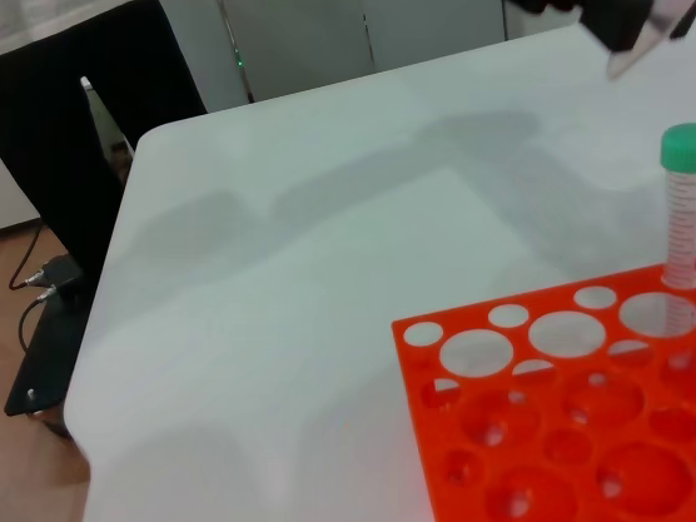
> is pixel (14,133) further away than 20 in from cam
Yes.
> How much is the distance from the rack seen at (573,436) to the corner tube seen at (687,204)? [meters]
0.097 m.
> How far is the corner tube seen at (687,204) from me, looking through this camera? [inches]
11.1 in.
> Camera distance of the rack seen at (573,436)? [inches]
10.4 in.
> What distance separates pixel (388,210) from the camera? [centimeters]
52.8 cm.
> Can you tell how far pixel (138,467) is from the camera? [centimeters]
37.4 cm.
